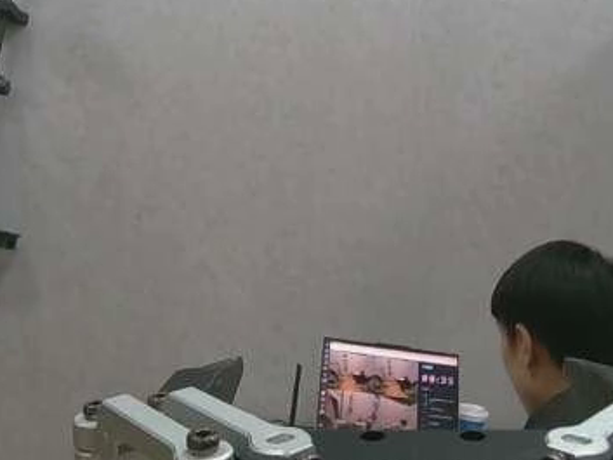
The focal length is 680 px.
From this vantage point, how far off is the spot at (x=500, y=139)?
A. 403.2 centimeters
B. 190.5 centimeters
B
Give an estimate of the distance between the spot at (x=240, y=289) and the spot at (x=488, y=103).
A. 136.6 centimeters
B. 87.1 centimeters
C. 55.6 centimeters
B
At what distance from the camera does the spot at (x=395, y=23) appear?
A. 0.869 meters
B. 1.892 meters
B
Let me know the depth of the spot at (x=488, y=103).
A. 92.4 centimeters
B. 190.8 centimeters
B
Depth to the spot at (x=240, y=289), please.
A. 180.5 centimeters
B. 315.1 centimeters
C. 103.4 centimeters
A
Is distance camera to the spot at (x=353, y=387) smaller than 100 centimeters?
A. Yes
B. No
B
